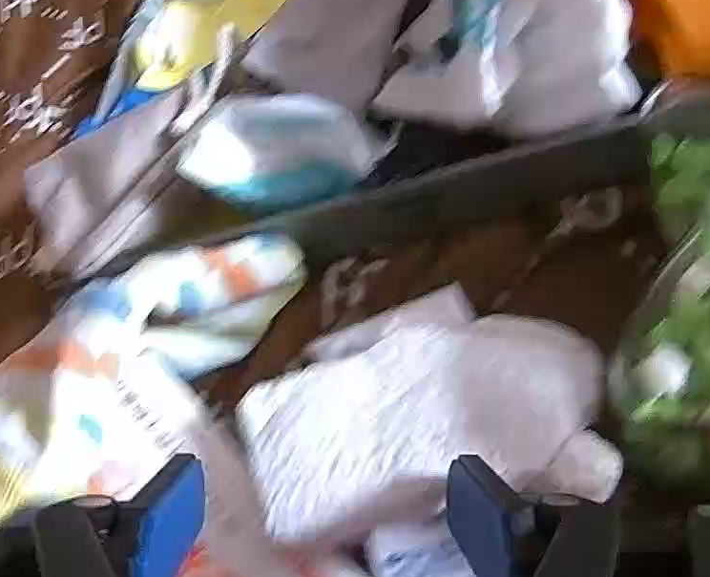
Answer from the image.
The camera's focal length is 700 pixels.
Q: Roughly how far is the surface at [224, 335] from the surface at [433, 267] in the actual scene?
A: 3.1 in
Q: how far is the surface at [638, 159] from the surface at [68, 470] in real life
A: 7.9 in
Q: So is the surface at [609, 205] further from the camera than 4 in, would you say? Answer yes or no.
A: yes
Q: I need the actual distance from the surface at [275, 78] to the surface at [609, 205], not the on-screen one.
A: 6.0 in
